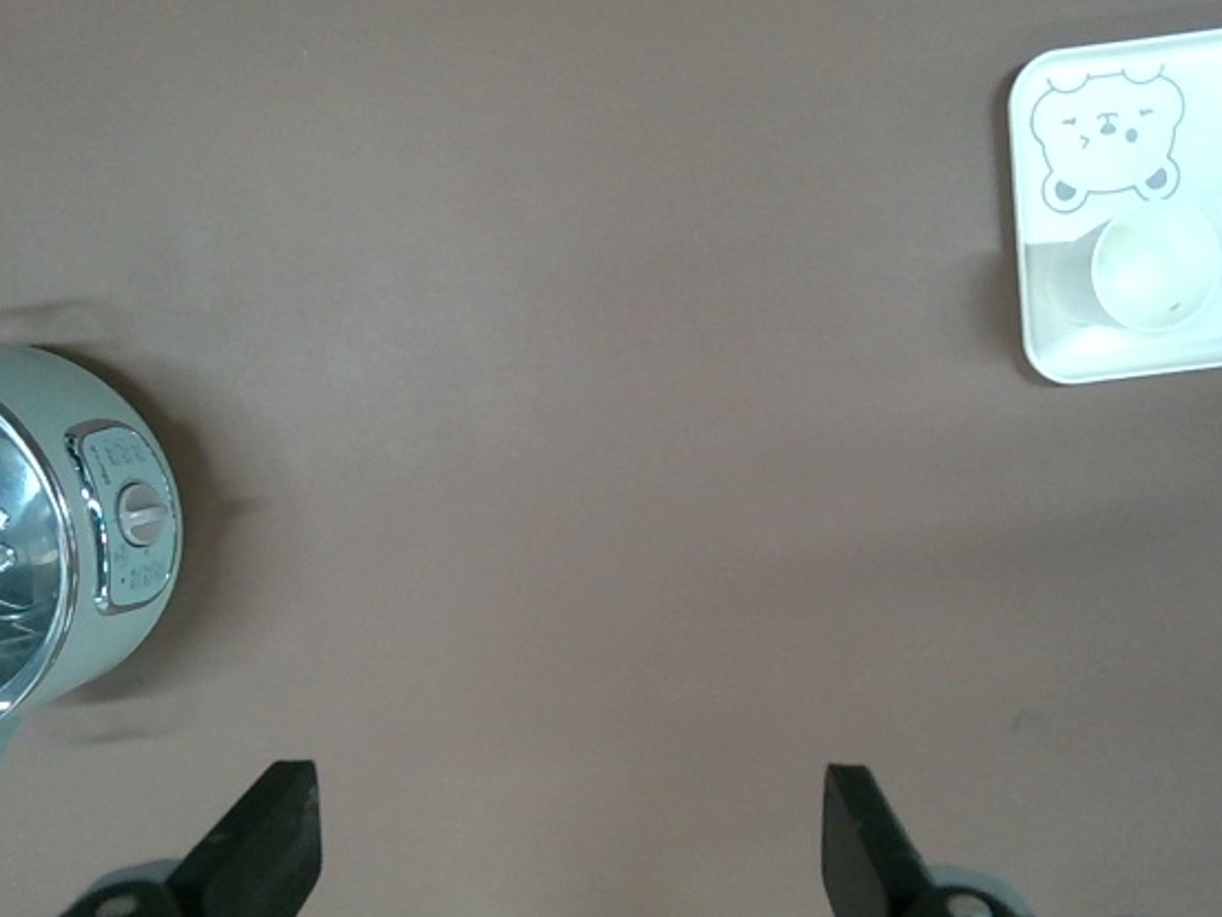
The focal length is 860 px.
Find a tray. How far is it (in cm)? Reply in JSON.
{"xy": [1061, 355], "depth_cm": 59.4}
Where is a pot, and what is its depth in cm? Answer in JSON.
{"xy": [9, 543], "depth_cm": 56.4}
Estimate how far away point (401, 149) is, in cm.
58.7
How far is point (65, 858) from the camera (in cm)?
65.8
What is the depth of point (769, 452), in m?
0.611
